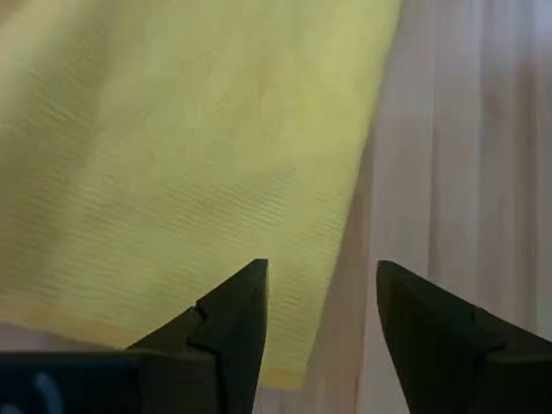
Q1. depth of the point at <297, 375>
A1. approximately 5.6 inches

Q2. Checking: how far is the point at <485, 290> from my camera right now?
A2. approximately 8.6 inches

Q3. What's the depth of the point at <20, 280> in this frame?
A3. approximately 3.9 inches

